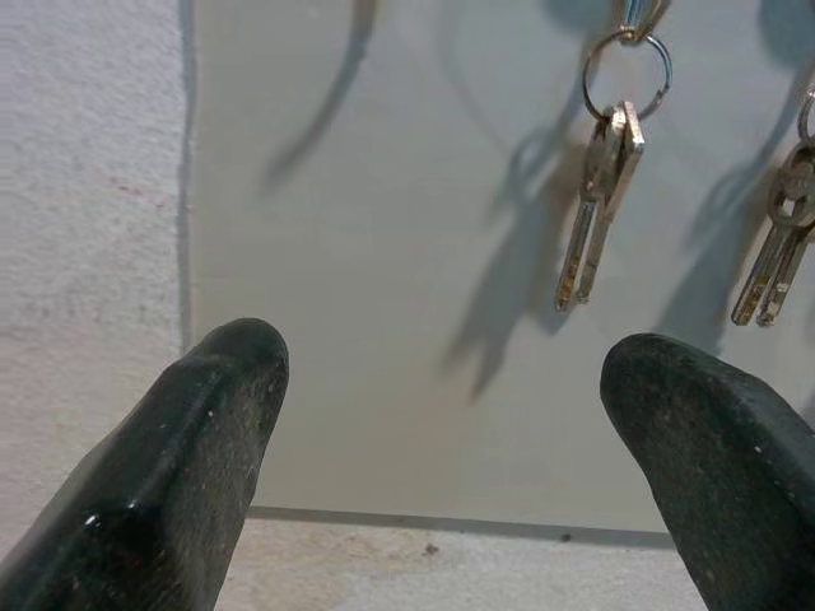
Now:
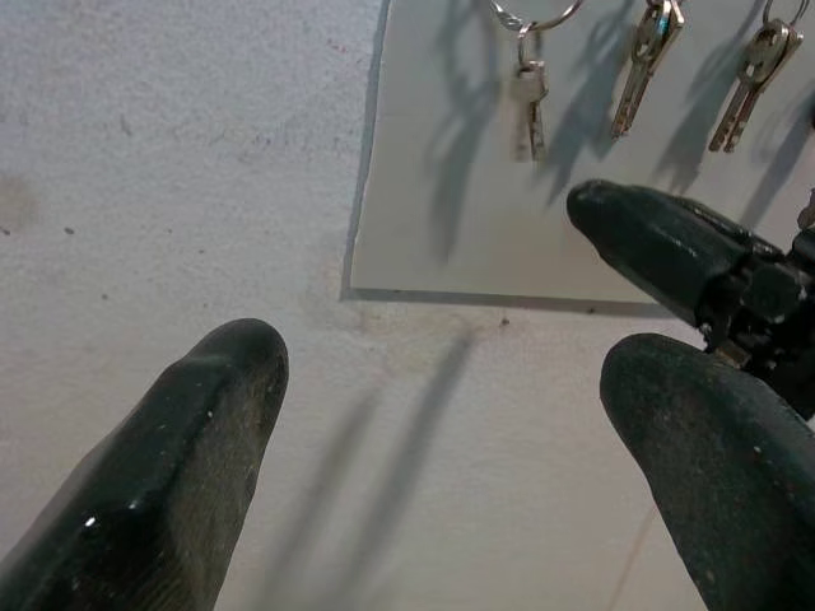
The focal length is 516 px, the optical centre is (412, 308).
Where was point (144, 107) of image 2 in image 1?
out of view
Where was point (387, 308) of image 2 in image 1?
[250, 527]
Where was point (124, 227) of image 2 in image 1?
out of view
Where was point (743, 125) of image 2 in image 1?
[784, 288]
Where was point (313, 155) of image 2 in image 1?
[113, 329]
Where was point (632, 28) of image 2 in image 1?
[579, 148]
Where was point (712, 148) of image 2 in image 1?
[736, 319]
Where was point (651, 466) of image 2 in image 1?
on the gripper
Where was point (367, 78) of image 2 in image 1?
[175, 227]
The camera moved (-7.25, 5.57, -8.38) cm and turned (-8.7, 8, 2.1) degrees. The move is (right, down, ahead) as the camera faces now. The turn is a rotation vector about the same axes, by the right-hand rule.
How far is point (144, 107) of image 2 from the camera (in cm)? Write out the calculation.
Match in image 1: out of view, so can't triangulate
Depth by eye: about 20.8 cm
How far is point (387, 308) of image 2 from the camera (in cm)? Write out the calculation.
Match in image 1: (250, 527)
Lens distortion: small
Corrected for the turn = (250, 527) rotated by (8.7, -8, -2.1) degrees = (185, 455)
Parallax in x = 185 - 387 = -202 px
Pixels from centre = 185 - 412 = -227 px
Depth = (focal length * move right - pixels from centre * move ahead) / parallax = (516 * (-7.25) - (-227) * (-8.38)) / (-202) = (-3741 - 1902.26) / (-202) = -5643.26 / (-202) = 27.9 cm
